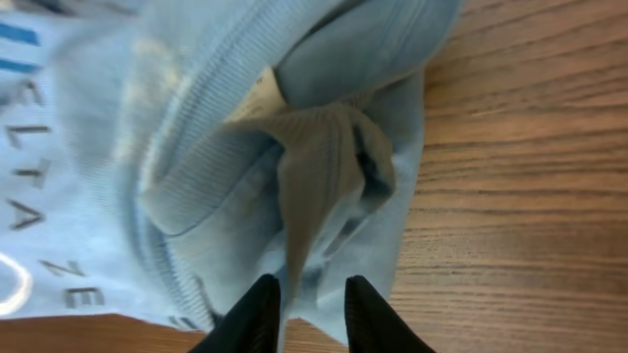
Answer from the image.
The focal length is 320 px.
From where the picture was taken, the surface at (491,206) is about 5.7 in away.
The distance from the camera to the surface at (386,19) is 4.6 in.
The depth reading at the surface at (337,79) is 4.6 in.
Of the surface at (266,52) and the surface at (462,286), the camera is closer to the surface at (266,52).
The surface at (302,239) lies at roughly 3.5 in from the camera.
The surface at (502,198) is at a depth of 5.6 in.
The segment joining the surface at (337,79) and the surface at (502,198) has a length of 3.7 in.
